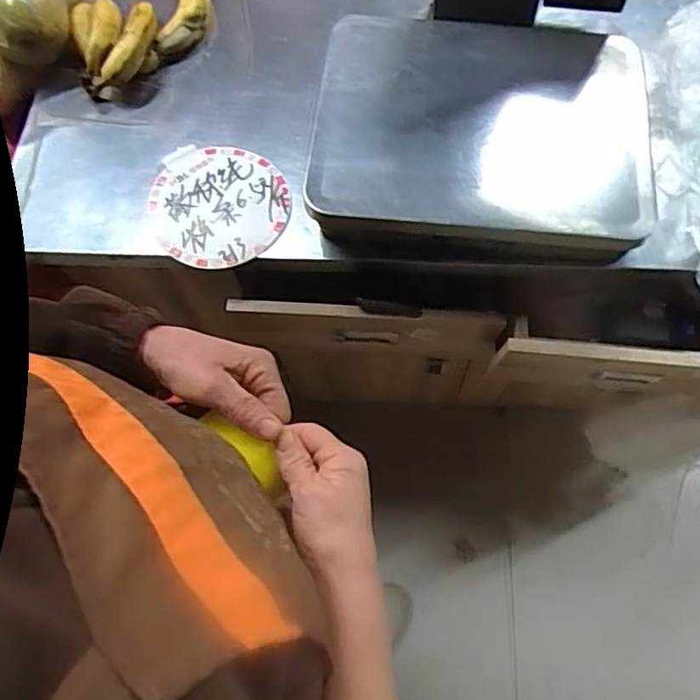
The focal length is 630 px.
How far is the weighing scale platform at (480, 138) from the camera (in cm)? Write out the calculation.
Edges: (314, 123), (652, 156)
Physical span ≈ 39.7 cm
Apparent span = √((652 - 314)² + (156 - 123)²) = 340 px
Depth = focal length · physical span / apparent span = 630 · 39.7 / 340 = 73.6 cm
